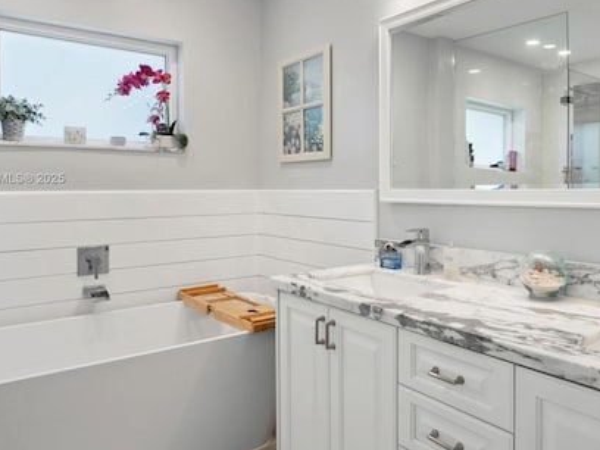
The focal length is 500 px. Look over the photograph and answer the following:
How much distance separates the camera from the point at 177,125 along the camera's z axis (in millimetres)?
3028

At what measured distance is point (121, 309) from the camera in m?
2.82

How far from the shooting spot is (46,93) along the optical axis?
2783 mm

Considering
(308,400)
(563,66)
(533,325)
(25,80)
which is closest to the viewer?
(533,325)

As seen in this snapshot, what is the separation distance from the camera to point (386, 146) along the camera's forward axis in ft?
7.19

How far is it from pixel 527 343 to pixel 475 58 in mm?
1150

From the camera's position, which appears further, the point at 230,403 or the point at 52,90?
the point at 52,90

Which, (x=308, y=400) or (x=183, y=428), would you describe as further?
(x=183, y=428)

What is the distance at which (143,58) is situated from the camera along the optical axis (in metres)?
3.01

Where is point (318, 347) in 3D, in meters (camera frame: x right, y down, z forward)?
(0.07, 0.43, 1.81)

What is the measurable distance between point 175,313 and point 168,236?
1.44 feet

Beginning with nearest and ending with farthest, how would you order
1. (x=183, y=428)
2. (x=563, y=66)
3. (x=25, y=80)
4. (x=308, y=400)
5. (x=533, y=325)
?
(x=533, y=325) → (x=563, y=66) → (x=308, y=400) → (x=183, y=428) → (x=25, y=80)

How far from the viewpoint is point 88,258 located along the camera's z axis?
2.72m

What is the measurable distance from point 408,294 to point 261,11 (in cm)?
218

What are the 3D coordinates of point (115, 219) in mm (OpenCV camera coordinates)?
(-976, -38, 2774)

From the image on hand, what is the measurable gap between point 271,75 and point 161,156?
0.83 m

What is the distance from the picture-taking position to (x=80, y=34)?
9.16 feet

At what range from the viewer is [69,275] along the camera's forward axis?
2.69 m

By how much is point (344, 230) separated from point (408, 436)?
1182 mm

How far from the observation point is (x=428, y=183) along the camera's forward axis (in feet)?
6.65

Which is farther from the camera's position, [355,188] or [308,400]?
[355,188]

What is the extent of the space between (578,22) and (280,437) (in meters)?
1.86

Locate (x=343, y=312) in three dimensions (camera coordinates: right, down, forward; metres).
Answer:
(0.15, 0.29, 1.67)
